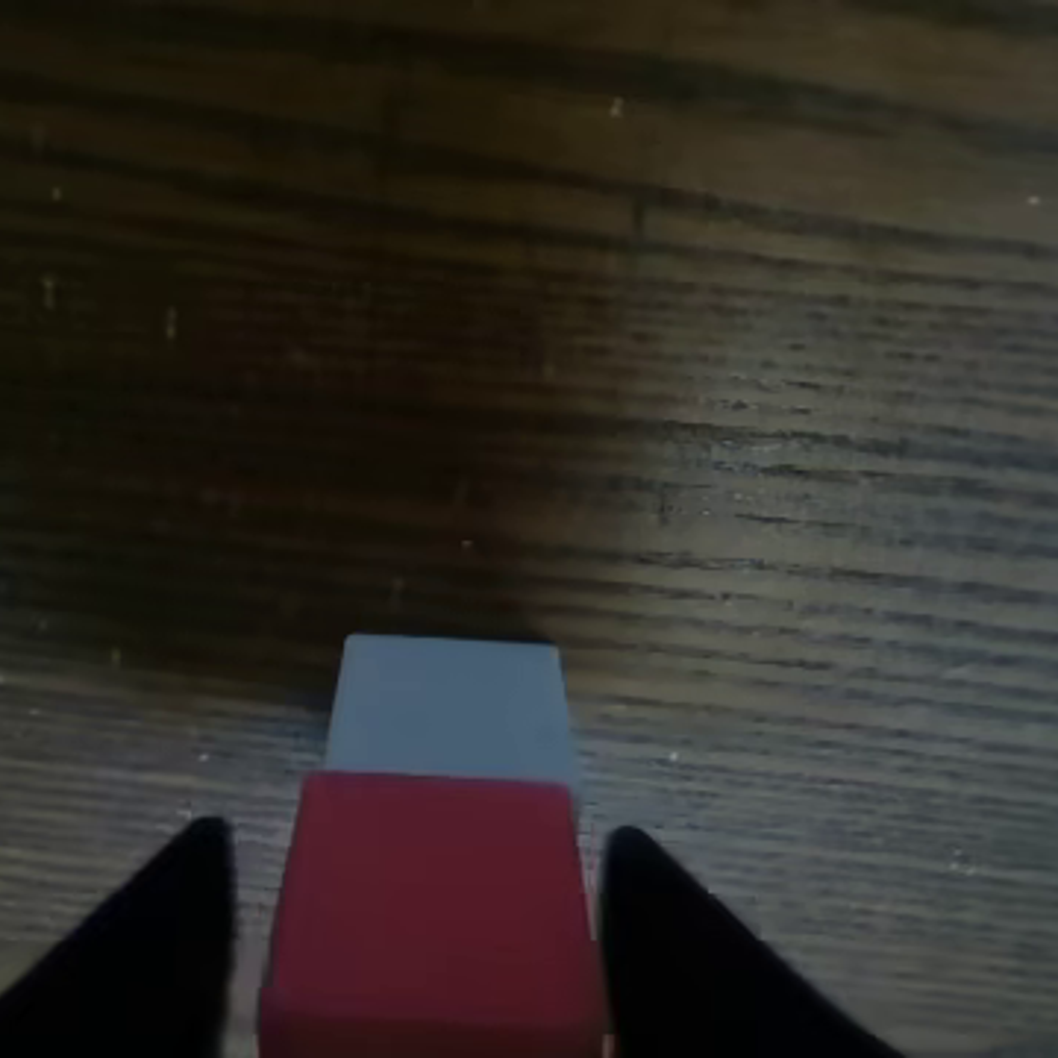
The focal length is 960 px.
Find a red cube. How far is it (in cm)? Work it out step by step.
Location: (436, 965)
Opposite edges: (277, 915), (586, 915)
Apparent size = 586 − 277 = 309 px
True size ≈ 2.5 cm
Distance = focal length × true size ÷ apparent size = 960 × 2.5 ÷ 309 = 7.8 cm
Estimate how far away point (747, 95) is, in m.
0.09
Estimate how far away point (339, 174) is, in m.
0.09
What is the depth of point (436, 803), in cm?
8.7
